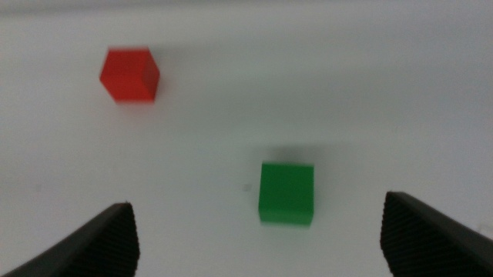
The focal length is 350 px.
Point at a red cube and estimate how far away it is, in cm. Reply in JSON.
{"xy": [129, 75], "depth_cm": 39.0}
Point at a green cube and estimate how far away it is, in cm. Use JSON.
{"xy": [286, 191], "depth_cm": 30.6}
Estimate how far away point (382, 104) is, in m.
0.402
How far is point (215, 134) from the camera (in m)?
0.412
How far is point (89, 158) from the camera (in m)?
0.410
